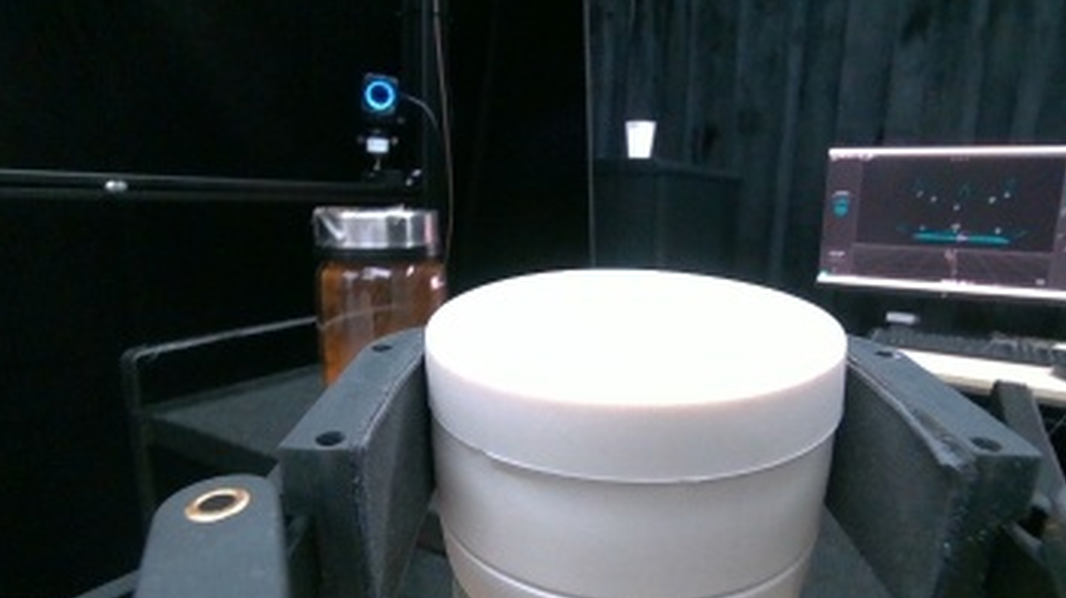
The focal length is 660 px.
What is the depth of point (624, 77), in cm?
206.5
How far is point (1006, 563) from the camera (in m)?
0.07
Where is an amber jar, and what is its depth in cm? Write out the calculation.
Location: (381, 277)
Endpoints: (316, 296), (443, 292)
Size in the image = √((443 − 316)² + (296 − 292)²) = 127 px
True size ≈ 4.8 cm
Distance = focal length × true size / size in the image = 660 × 4.8 / 127 = 24.9 cm
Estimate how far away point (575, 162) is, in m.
1.39
